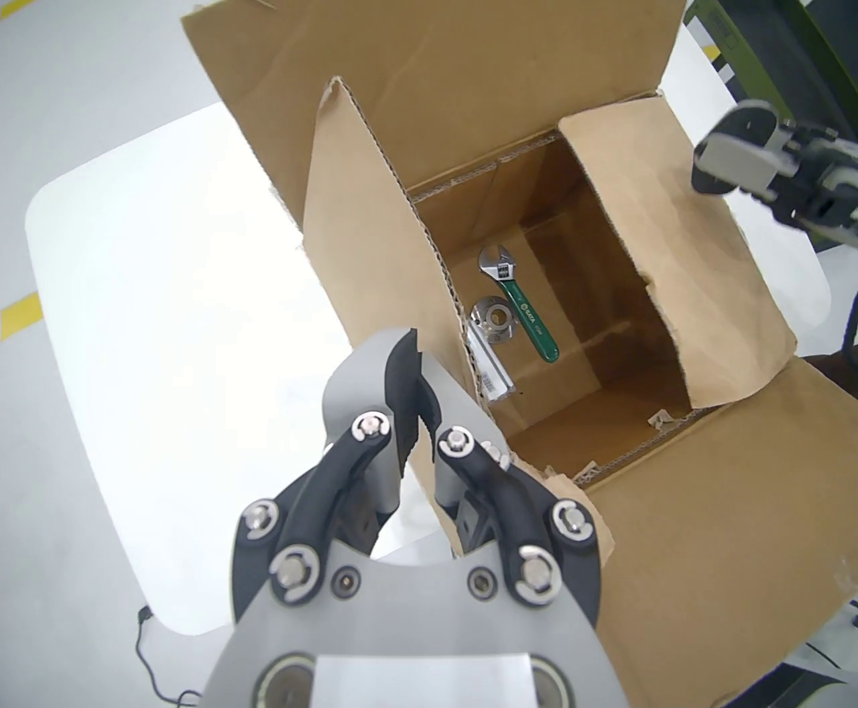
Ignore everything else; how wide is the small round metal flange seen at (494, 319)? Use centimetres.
Somewhere near 4.2 centimetres.

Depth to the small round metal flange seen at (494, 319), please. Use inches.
14.8 inches.

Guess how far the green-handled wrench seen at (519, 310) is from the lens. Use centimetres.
37.1 centimetres or so.

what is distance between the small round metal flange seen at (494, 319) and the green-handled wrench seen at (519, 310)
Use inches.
approx 1.2 inches

